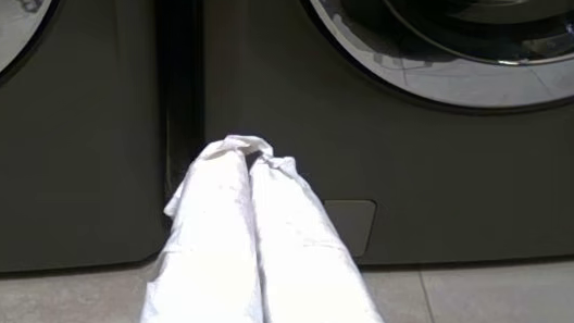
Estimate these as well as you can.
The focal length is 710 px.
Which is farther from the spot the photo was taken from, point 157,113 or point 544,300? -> point 544,300
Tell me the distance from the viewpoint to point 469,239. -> ~1055 millimeters
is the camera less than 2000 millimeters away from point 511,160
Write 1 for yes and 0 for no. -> 1
